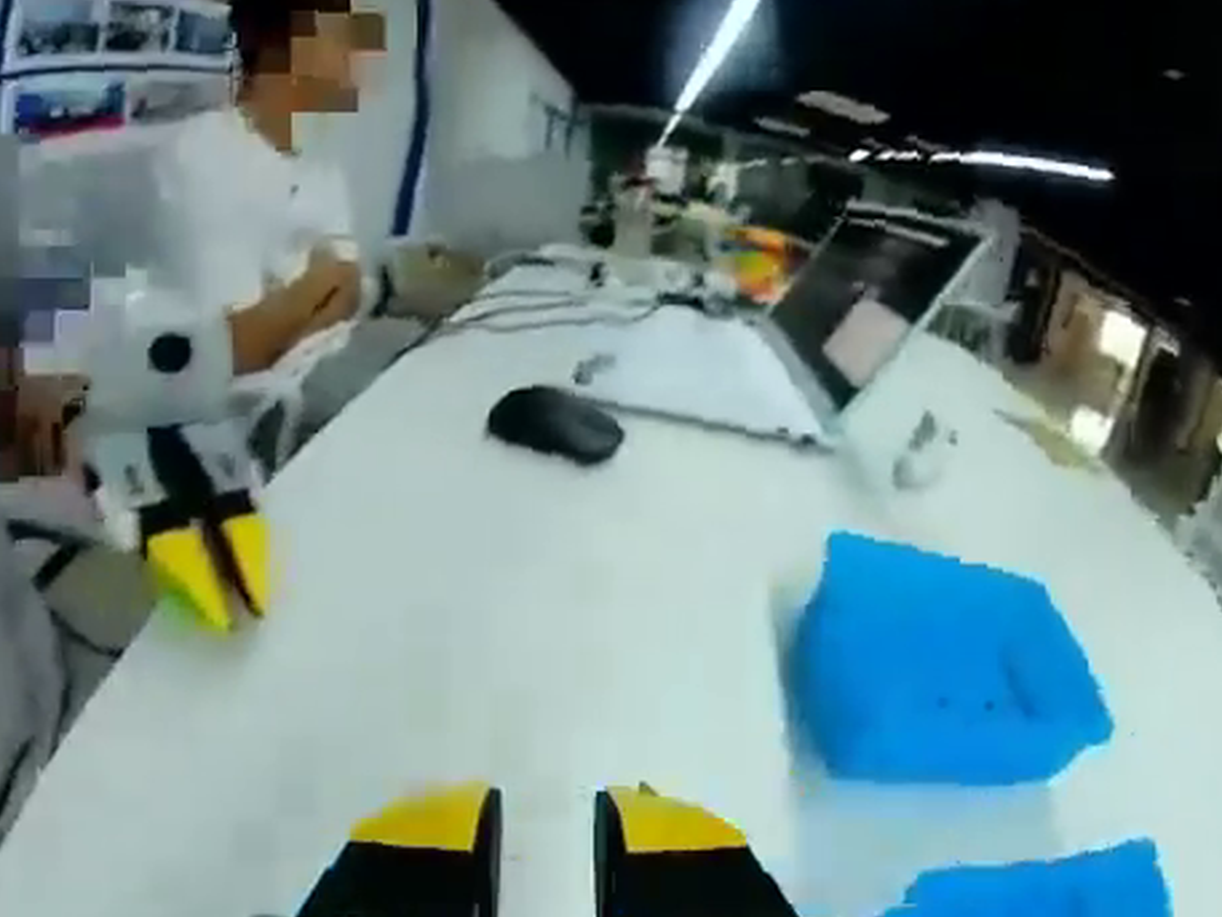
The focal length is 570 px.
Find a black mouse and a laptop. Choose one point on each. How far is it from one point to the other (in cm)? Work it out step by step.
Black mouse: at (541, 418), depth ≈ 38.8 cm
Laptop: at (779, 372), depth ≈ 57.4 cm
Gap in the image plane ≈ 27.8 cm
Depth gap = 57.4 - 38.8 = 18.6 cm
Distance = √(gap in the image plane² + depth gap²) = √(27.8² + 18.6²) = 33.4 cm
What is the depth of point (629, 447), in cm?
41.9
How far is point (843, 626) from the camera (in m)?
0.226
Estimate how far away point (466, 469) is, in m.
0.370
